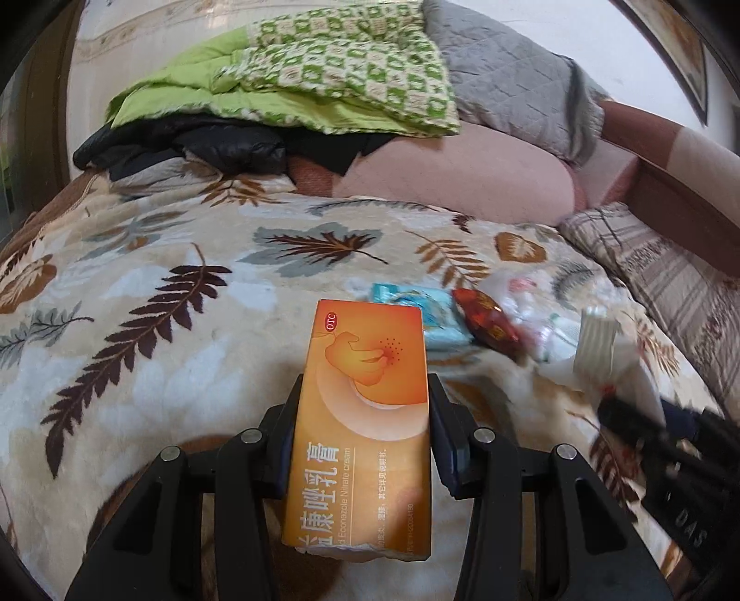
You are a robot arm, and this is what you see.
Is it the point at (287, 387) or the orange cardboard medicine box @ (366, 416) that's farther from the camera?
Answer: the point at (287, 387)
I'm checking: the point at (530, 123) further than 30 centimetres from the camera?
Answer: yes
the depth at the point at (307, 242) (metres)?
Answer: 0.312 metres
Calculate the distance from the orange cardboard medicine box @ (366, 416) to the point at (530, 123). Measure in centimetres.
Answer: 84.3 centimetres
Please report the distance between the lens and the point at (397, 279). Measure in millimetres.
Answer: 280 millimetres
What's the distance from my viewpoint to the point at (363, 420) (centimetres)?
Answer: 8.9 centimetres
